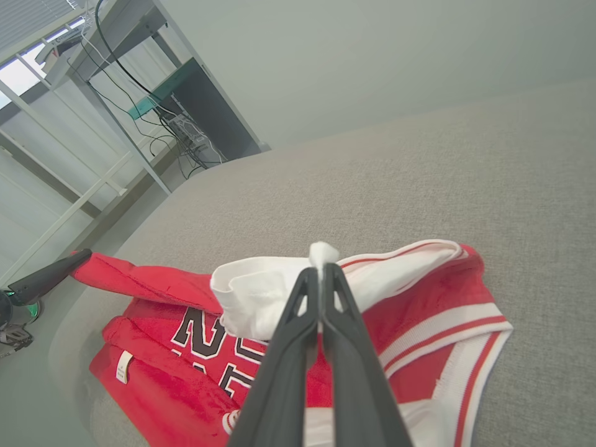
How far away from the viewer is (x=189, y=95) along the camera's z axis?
1372mm

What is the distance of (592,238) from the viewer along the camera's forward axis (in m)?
0.164

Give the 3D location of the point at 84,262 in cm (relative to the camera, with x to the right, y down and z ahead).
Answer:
(-25.2, 4.7, 37.1)

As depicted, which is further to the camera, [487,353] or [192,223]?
[192,223]

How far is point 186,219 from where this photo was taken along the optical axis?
562 mm

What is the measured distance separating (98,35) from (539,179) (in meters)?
1.267

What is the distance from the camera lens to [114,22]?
3.173 feet

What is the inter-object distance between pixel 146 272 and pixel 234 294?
237mm

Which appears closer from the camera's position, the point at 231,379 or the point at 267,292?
the point at 267,292

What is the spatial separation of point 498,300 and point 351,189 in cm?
20.0

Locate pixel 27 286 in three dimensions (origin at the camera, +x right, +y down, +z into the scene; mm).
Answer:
(-299, 70, 344)

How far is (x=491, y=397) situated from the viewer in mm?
142

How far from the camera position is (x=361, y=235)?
0.273 meters

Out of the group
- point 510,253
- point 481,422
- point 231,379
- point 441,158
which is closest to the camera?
point 481,422

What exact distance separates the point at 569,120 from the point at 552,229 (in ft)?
0.419

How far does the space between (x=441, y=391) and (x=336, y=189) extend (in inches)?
9.71

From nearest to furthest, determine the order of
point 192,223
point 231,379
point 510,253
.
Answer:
point 510,253, point 231,379, point 192,223

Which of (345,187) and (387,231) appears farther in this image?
(345,187)

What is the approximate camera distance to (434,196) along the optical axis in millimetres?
258

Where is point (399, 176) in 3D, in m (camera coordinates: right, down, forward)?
(0.102, -0.048, 0.308)

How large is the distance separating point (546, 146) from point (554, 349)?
0.169 m

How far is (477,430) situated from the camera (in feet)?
0.448

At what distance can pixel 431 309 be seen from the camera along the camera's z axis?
18.2 centimetres
